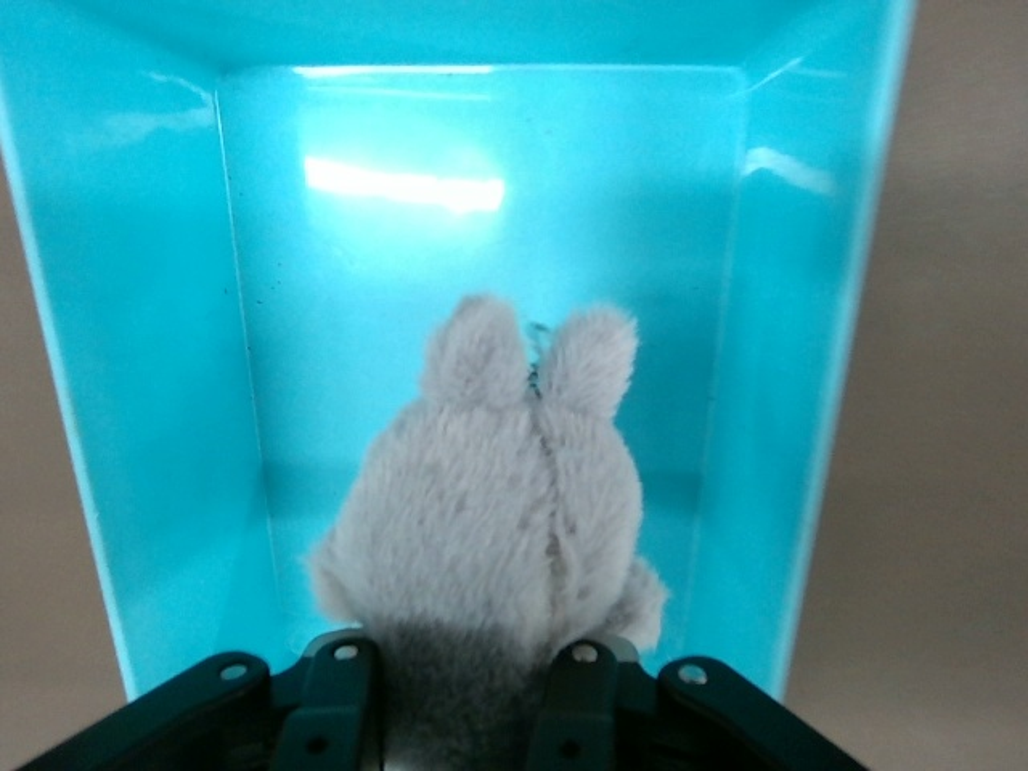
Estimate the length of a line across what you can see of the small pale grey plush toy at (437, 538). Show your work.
True span: about 7.1 cm
Edge pixels: (313, 553), (640, 515)
Apparent span = sqrt((640 - 313)^2 + (553 - 515)^2) = 329 px
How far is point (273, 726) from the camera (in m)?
0.106
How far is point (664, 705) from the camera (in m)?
0.107
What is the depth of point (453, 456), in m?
0.127
